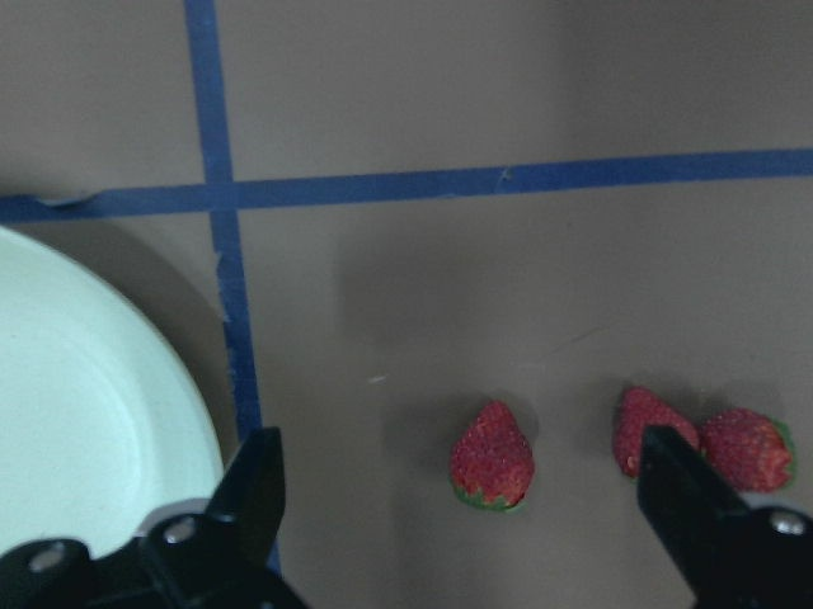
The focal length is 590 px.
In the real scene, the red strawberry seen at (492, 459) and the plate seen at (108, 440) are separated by 14 cm, point to point.
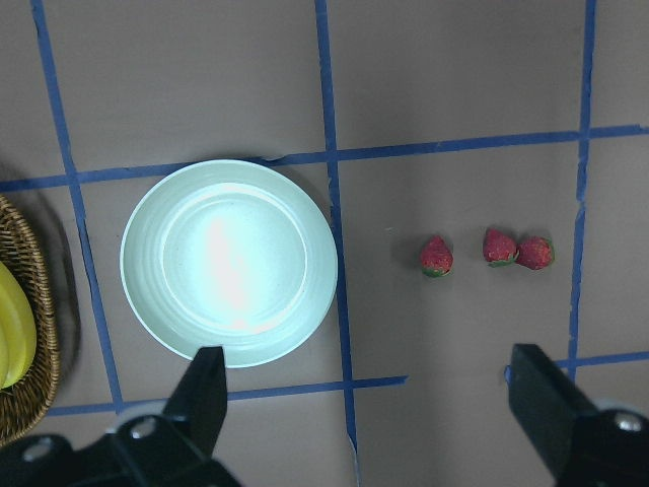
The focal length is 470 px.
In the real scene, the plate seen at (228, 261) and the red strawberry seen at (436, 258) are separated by 20 cm, point to point.
